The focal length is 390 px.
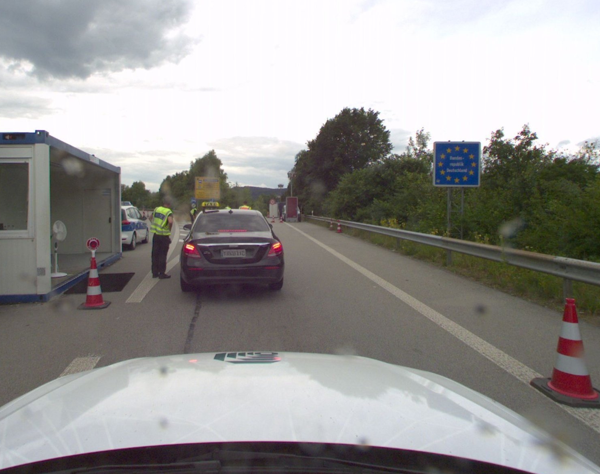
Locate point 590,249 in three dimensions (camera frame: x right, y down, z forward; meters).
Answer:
(5.83, 0.20, 9.10)

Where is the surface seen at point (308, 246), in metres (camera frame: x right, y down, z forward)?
(0.23, 0.33, 14.97)

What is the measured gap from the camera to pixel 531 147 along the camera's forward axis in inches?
634

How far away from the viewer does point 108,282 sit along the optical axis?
5.85 metres

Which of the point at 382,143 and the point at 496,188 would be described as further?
the point at 382,143

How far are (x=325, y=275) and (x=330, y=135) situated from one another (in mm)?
35004

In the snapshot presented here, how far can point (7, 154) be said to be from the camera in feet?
18.6

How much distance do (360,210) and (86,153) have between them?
17264 millimetres

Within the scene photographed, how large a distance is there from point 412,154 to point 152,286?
26.9 m

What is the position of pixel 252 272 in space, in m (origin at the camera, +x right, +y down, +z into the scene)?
(-0.78, 0.55, 6.20)

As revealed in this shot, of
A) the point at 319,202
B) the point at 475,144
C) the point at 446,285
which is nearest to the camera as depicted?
the point at 446,285

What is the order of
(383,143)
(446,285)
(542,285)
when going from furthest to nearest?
(383,143), (446,285), (542,285)

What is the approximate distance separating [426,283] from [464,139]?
803 cm

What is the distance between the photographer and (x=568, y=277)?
6.59 meters

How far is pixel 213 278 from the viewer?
613cm

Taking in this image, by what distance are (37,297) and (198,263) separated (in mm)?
2766

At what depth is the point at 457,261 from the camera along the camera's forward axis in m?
10.5

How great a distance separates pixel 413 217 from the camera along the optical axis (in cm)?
1945

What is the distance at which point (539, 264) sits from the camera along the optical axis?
7.20m

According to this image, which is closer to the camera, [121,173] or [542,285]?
[542,285]

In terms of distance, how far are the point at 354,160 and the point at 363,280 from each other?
3448cm

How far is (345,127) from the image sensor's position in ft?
140

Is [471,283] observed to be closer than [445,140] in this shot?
Yes
